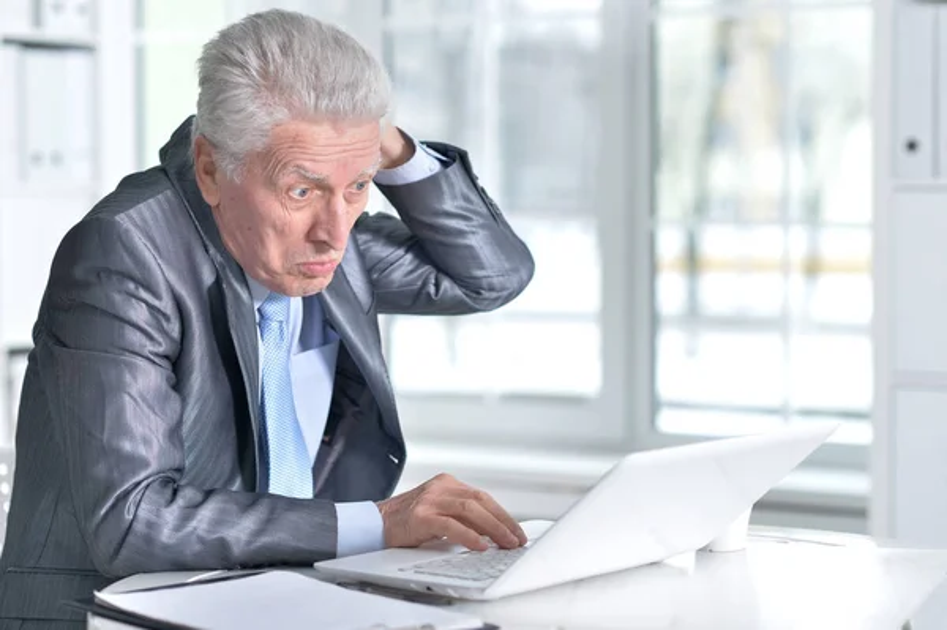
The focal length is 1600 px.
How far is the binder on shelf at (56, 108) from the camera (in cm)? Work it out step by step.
Opposite edges: (57, 48), (56, 183)
Actual size ≈ 34.0 cm
Apparent size = √((57 − 56)² + (183 − 48)²) = 135 px
Distance from the camera = focal length × actual size ÷ apparent size = 1600 × 34.0 ÷ 135 = 403.0 cm
